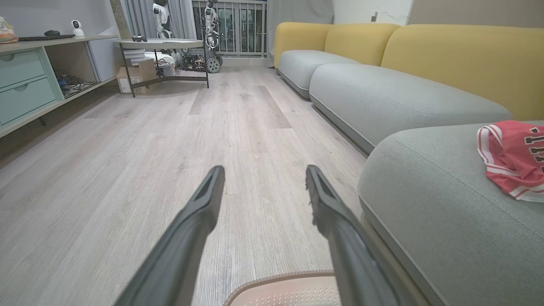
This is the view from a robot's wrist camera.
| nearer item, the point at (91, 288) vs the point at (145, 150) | the point at (91, 288) |
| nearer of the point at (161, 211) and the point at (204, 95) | the point at (161, 211) |
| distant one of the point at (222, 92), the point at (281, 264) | the point at (222, 92) |
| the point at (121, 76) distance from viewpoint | 1.863 m |
